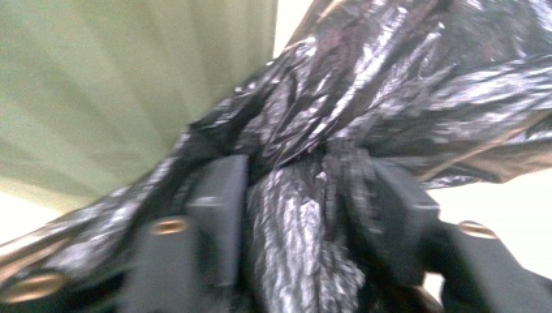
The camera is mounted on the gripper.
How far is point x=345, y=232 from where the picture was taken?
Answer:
roughly 9 cm
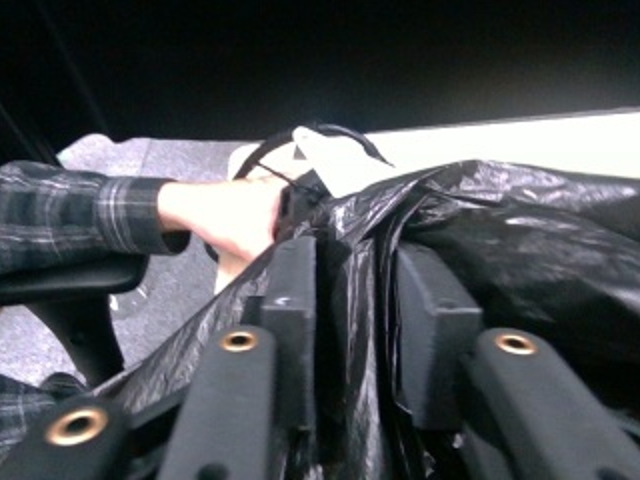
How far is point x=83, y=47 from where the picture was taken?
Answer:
roughly 115 cm
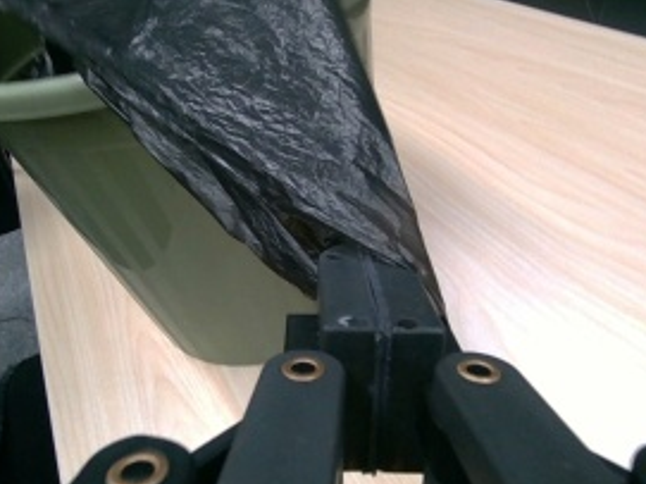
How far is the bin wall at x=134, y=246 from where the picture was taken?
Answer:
roughly 23 cm
